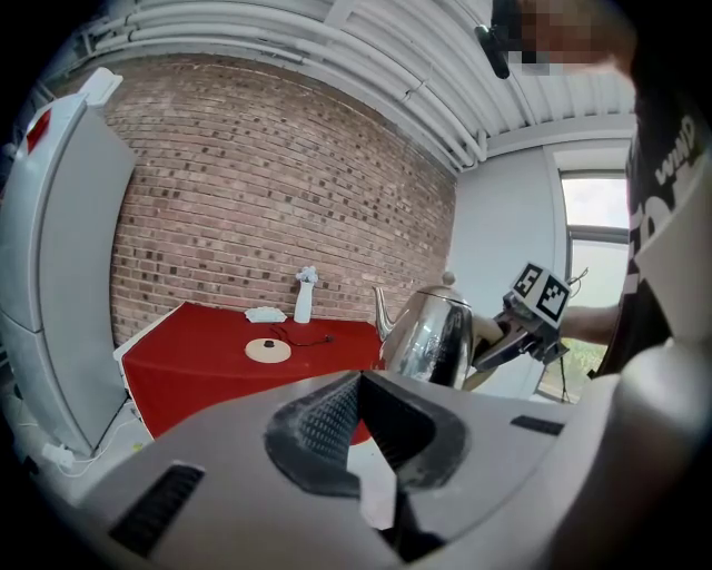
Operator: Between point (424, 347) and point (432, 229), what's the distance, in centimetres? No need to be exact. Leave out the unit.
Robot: 167
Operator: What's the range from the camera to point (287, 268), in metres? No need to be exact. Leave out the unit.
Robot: 0.98
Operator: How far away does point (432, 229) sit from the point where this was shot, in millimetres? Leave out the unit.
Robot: 1590
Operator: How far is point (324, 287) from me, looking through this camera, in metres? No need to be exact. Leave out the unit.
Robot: 1.11
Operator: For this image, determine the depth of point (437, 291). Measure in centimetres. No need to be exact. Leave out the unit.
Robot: 24
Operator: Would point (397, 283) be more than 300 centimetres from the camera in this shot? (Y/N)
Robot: N
